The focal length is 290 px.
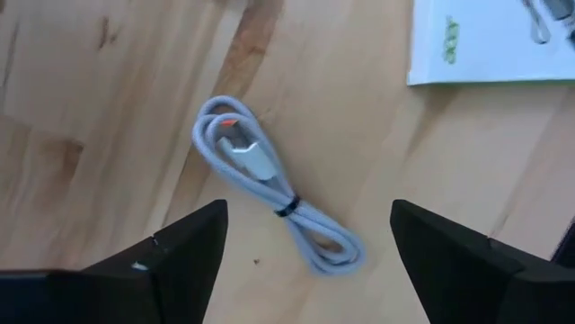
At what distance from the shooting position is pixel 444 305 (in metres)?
0.079

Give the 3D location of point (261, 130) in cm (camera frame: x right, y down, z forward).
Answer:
(-1.3, -1.6, 13.5)

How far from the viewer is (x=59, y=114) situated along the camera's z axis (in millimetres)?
127

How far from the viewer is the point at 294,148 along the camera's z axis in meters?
0.145

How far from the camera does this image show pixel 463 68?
13.4 cm

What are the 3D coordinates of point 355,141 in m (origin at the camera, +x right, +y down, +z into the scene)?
(0.034, -0.012, 0.149)

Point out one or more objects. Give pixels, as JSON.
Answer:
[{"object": "coiled white cable", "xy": [269, 184]}]

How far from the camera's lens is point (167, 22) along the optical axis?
126 millimetres

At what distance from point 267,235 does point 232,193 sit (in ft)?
0.095

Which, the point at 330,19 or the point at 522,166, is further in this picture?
the point at 522,166

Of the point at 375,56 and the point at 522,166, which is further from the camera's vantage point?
the point at 522,166

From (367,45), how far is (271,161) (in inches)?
2.92

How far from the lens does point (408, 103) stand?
0.150m

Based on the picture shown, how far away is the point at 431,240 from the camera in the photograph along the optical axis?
0.084 m

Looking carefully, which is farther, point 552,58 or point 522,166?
point 522,166

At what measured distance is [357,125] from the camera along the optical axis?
0.485ft

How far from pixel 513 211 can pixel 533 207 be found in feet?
0.044

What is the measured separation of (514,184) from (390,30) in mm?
117
